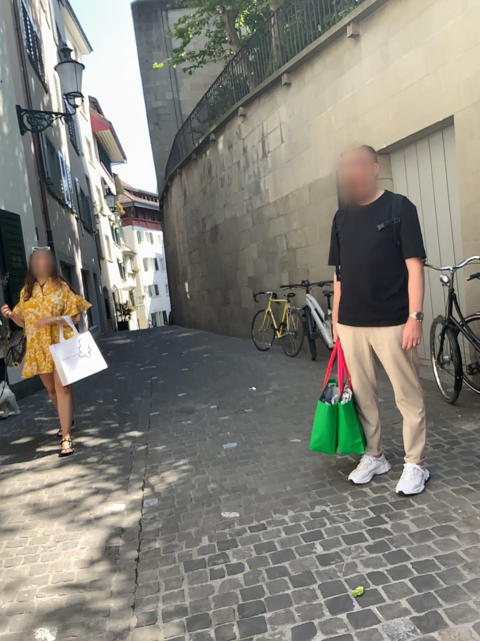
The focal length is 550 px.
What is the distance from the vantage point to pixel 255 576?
236 centimetres

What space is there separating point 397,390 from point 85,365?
9.48 ft

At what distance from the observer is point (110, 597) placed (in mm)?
2367

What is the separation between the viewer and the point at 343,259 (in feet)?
10.1

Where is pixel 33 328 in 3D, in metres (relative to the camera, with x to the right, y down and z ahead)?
(-1.73, 0.07, 4.64)

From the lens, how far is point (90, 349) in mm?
4965

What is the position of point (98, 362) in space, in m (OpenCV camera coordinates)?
(-1.26, 0.37, 4.92)

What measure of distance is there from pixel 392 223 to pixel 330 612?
1846 millimetres

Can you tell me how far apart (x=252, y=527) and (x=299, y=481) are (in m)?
0.60

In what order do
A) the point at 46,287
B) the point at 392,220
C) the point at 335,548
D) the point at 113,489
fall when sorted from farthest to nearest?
the point at 46,287 > the point at 113,489 > the point at 392,220 > the point at 335,548

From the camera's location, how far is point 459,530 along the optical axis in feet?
8.16

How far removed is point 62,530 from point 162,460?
1151mm

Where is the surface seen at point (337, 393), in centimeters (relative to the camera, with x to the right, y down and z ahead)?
(57, 43, 324)

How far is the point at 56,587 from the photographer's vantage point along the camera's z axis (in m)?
2.48

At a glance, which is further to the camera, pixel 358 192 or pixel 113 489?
pixel 113 489

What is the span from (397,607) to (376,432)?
1.30 metres

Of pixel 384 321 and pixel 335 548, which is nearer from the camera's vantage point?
pixel 335 548

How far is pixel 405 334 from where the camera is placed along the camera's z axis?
9.65ft

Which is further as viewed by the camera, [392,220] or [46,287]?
[46,287]

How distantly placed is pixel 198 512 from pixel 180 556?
46 centimetres

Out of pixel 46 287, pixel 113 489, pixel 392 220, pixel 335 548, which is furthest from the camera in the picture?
pixel 46 287

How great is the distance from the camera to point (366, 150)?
3.03 meters

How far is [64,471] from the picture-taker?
4.04 m
